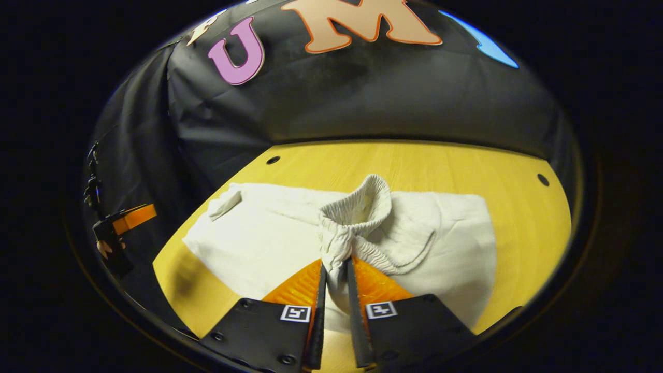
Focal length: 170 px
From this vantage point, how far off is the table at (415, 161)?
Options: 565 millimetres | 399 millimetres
399 millimetres
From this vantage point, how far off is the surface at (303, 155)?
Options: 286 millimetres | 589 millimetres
589 millimetres
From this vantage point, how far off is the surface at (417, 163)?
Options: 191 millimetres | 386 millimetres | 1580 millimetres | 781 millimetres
386 millimetres
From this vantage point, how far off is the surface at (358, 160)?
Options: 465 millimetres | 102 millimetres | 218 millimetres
465 millimetres
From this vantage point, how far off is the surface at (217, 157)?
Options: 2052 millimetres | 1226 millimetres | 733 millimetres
733 millimetres
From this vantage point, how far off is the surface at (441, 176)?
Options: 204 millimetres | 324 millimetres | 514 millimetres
324 millimetres
